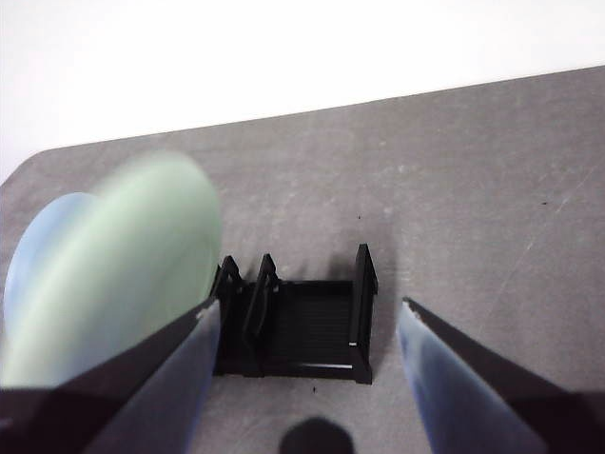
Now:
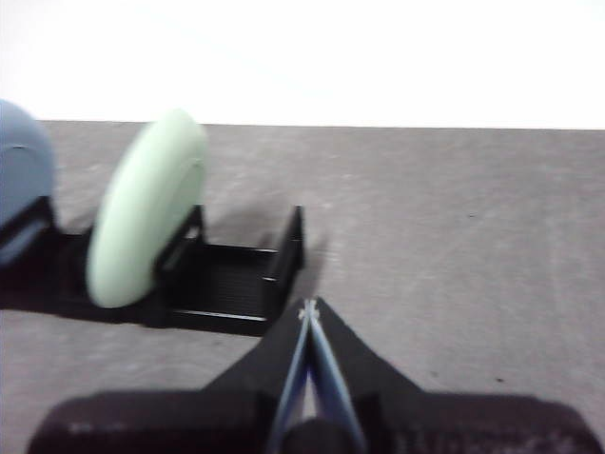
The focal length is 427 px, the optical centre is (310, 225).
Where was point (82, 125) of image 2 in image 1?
[128, 143]
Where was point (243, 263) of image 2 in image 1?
[319, 295]
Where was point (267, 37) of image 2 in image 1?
[292, 22]
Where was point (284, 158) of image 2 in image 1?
[333, 154]
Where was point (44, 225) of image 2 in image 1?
hidden
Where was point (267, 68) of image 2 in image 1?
[297, 53]
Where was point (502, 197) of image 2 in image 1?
[577, 172]
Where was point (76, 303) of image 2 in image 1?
hidden
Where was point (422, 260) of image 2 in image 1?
[499, 269]
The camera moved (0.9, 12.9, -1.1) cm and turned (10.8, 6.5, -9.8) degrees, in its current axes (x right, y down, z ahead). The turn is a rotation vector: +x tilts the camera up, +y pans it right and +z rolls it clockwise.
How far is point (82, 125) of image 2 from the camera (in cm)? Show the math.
Same point in image 1: (128, 143)
Lens distortion: small
Without the rotation = (128, 143) rotated by (-10.8, -6.5, 9.8) degrees = (84, 187)
Shift in y = 187 − 125 = 62 px
Pixels from centre = 187 − 225 = -38 px
Depth = (focal length × move down − pixels from centre × move ahead) ÷ shift = (427 × 12.9 − (-38) × (-1.1)) ÷ 62 = (5508.3 − 41.8) ÷ 62 = 5466.5 ÷ 62 = 88.2 cm
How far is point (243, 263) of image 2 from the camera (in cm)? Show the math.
Same point in image 1: (319, 295)
Lens distortion: small
Without the rotation = (319, 295) rotated by (-10.8, -6.5, 9.8) degrees = (250, 378)
Shift in y = 378 − 263 = 115 px
Pixels from centre = 378 − 225 = 153 px
Depth = (focal length × move down − pixels from centre × move ahead) ÷ shift = (427 × 12.9 − 153 × (-1.1)) ÷ 115 = (5508.3 − (-168.3)) ÷ 115 = 5676.6 ÷ 115 = 49.4 cm
